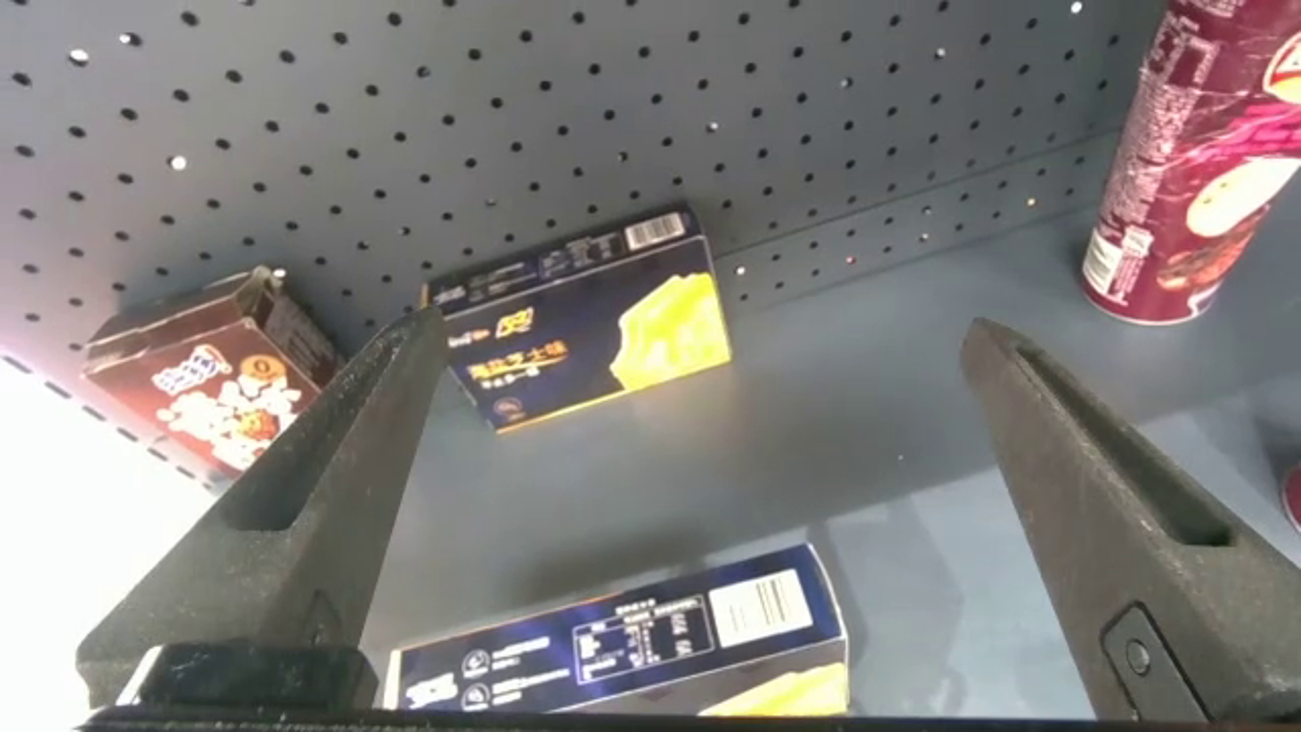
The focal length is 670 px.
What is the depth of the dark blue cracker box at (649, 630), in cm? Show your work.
Actual size ≈ 13.3 cm
Edge pixels: (474, 630), (844, 630)
Apparent size = 844 - 474 = 370 px
Distance = focal length * actual size / apparent size = 670 * 13.3 / 370 = 24.1 cm
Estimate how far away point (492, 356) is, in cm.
38.9
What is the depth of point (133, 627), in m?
0.065
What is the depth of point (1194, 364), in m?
0.361
